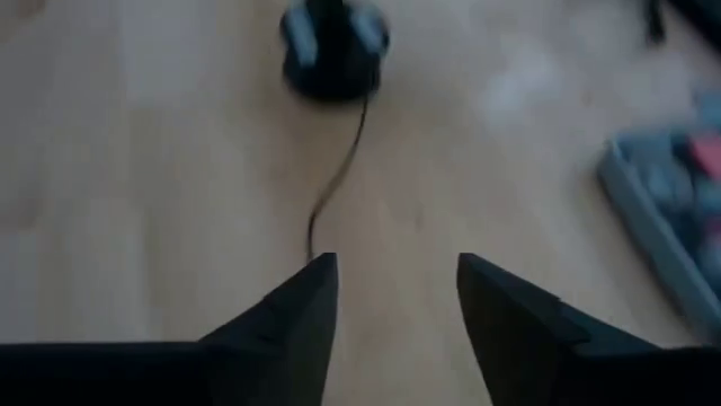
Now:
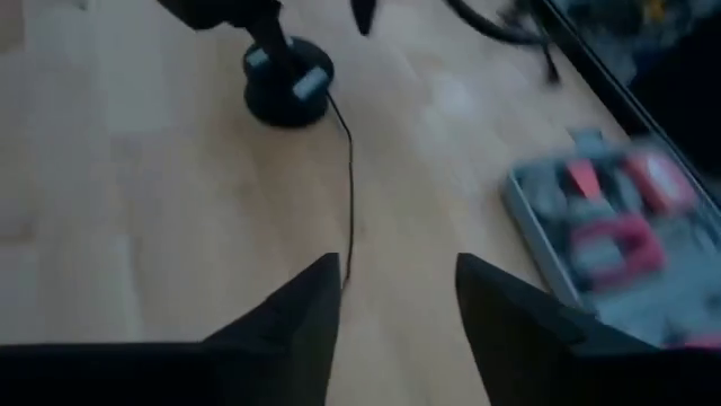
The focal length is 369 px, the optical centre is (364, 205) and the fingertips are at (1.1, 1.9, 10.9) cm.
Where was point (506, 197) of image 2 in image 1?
[605, 178]
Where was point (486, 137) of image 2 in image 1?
[574, 106]
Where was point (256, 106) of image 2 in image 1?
[295, 77]
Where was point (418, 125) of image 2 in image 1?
[488, 95]
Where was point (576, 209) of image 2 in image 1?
[705, 193]
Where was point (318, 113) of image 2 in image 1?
[370, 87]
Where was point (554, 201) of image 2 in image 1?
[673, 183]
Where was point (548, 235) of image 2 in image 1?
[668, 224]
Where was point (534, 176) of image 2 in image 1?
[644, 152]
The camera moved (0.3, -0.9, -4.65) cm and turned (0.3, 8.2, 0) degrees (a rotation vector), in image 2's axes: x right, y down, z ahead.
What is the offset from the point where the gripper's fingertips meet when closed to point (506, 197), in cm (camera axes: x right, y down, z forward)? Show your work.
Match in image 1: (605, 178)
Lens distortion: small
With the camera's turn undone = (605, 178) rotated by (-0.3, -8.2, 0) degrees = (536, 182)
Shift in x = 536 - 506 = 30 px
Pixels from centre = 536 - 364 = 172 px
Depth = (focal length · move right - pixels from centre · move ahead) / shift = (369 · 0.3 - 172 · (-4.65)) / 30 = (110.7 - (-799.8)) / 30 = 910.5 / 30 = 30.4 cm
Right of the camera = (x - centre x) · depth / focal length = (506 - 364) · 30.4 / 369 = 11.7 cm
Down from the camera = (y - centre y) · depth / focal length = (197 - 205) · 30.4 / 369 = -0.7 cm
From the fingertips = (right, down, depth) - fingertips = (11.7, -0.7, 30.4) - (1.1, 1.9, 10.9) = (10.6, -2.6, 19.5) cm
Would closing now pinch that exact spot? no
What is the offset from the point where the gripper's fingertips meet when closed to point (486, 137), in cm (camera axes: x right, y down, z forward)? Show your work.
Match in image 1: (574, 106)
Lens distortion: small
With the camera's turn undone = (574, 106) rotated by (-0.3, -8.2, 0) degrees = (509, 115)
Shift in x = 509 - 486 = 23 px
Pixels from centre = 509 - 364 = 145 px
Depth = (focal length · move right - pixels from centre · move ahead) / shift = (369 · 0.3 - 145 · (-4.65)) / 23 = (110.7 - (-674.25)) / 23 = 784.95 / 23 = 34.1 cm
Right of the camera = (x - centre x) · depth / focal length = (486 - 364) · 34.1 / 369 = 11.3 cm
Down from the camera = (y - centre y) · depth / focal length = (137 - 205) · 34.1 / 369 = -6.3 cm
From the fingertips = (right, down, depth) - fingertips = (11.3, -6.3, 34.1) - (1.1, 1.9, 10.9) = (10.2, -8.2, 23.2) cm
Would closing now pinch that exact spot? no
